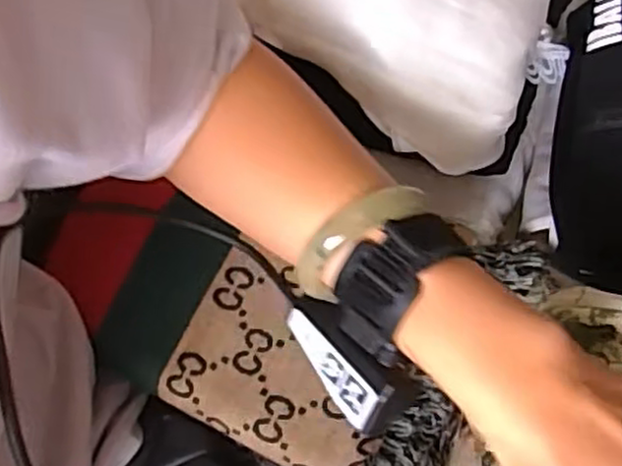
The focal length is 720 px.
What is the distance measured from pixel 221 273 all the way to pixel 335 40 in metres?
0.146

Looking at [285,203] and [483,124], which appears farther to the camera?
[483,124]

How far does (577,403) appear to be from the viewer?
263 mm

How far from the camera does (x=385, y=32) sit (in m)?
0.391

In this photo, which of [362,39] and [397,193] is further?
[362,39]

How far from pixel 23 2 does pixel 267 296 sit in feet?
0.803

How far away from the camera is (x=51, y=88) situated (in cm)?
21.5

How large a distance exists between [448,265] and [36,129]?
0.157 meters

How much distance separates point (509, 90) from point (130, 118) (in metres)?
0.236

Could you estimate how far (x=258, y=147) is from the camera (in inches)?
12.55

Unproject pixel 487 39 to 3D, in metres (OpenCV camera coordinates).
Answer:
(0.100, -0.109, 0.402)

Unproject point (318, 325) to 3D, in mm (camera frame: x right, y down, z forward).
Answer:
(4, 44, 339)

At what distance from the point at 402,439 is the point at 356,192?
181 millimetres

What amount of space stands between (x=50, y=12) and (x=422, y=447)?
310 millimetres

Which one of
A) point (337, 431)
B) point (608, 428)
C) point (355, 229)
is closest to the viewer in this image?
point (608, 428)

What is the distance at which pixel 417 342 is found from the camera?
290 mm

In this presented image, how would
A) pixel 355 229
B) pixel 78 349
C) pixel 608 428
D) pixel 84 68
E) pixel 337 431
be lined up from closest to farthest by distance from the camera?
pixel 84 68, pixel 608 428, pixel 355 229, pixel 337 431, pixel 78 349

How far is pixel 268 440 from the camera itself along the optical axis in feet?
1.294

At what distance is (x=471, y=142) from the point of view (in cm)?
41.0

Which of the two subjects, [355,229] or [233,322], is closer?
[355,229]

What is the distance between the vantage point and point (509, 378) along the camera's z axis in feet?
0.890

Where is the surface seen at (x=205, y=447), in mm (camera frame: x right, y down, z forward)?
(-62, 130, 442)

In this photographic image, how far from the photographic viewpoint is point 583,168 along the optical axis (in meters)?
0.436
